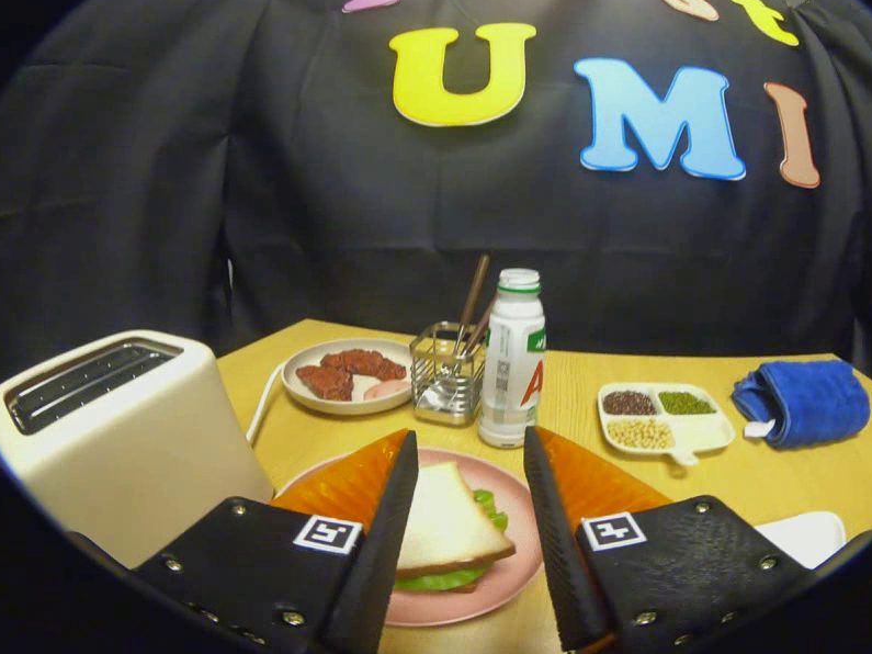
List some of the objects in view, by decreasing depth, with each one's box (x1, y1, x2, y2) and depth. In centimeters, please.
- yellow letter U: [388, 23, 536, 126], 63.1 cm
- white round plate: [281, 338, 412, 416], 55.3 cm
- blue letter M: [574, 58, 746, 180], 53.4 cm
- brown meat piece: [320, 349, 406, 381], 50.9 cm
- brown meat piece: [295, 365, 353, 401], 42.7 cm
- metal wire basket: [410, 322, 485, 427], 39.8 cm
- white bottle: [478, 269, 546, 448], 32.5 cm
- white divided dish: [598, 383, 736, 466], 31.6 cm

